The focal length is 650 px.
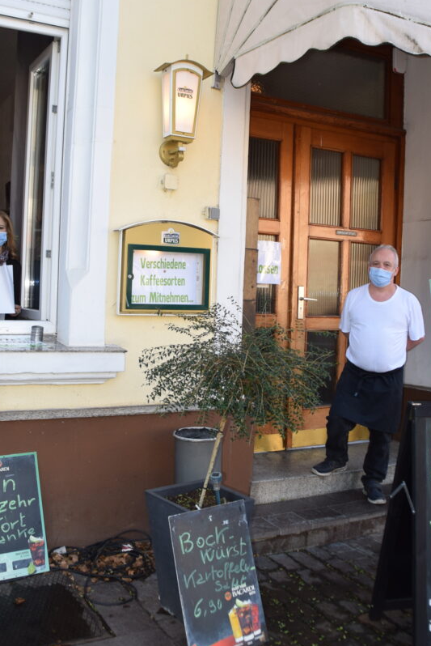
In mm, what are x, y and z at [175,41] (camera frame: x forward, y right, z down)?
(4123, -255, -1809)

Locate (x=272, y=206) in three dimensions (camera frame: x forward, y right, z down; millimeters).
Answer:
(5327, 470, -952)

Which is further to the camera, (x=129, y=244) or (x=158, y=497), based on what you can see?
(x=129, y=244)

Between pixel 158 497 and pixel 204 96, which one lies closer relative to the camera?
pixel 158 497

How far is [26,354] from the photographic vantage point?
11.8 ft

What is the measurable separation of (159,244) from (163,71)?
3.54ft

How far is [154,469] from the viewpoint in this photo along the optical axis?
13.7 ft

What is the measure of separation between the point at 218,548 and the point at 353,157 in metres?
3.86

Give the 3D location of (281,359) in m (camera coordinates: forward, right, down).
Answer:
(3.17, 0.32, 0.17)

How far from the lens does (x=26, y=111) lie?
4.70 m

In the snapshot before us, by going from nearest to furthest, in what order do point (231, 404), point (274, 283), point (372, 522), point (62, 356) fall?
point (231, 404) < point (62, 356) < point (372, 522) < point (274, 283)

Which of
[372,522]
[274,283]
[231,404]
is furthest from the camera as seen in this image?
[274,283]

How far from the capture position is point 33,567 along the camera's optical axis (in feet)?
11.9

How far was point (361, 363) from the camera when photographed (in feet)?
14.9

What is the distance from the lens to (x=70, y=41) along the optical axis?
3937 mm

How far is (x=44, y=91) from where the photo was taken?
4.32 meters

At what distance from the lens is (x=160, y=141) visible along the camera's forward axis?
4.11 meters

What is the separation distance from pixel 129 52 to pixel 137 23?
0.19m

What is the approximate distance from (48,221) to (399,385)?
2626 millimetres

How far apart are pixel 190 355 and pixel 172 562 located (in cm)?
98

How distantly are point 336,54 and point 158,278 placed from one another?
114 inches

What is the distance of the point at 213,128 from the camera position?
4.30 m

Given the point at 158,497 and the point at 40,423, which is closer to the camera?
the point at 158,497
